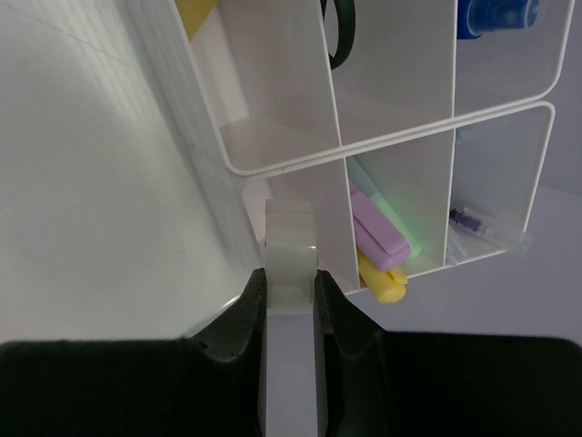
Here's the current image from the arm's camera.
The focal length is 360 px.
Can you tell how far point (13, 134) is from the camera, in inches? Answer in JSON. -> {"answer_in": 6.6}
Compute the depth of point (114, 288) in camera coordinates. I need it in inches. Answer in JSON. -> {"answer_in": 9.0}
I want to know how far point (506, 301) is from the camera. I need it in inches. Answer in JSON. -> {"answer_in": 11.0}
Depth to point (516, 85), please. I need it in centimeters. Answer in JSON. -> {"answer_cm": 17.3}
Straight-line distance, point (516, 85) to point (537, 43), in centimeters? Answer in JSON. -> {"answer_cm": 1.9}
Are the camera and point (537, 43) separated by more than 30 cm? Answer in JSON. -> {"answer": false}
